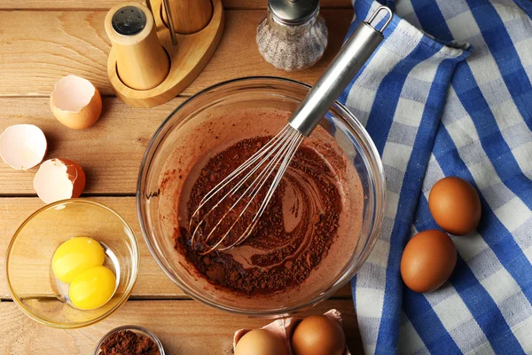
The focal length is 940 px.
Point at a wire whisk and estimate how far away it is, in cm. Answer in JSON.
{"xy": [277, 153], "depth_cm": 78.5}
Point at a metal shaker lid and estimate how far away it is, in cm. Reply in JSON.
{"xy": [129, 20], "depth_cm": 77.5}
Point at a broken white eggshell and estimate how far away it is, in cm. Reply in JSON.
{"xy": [75, 102], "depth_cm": 83.2}
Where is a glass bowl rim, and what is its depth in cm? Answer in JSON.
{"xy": [342, 278], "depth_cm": 75.2}
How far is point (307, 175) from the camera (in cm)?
81.0
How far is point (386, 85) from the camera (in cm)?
81.5
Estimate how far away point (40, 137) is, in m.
0.82
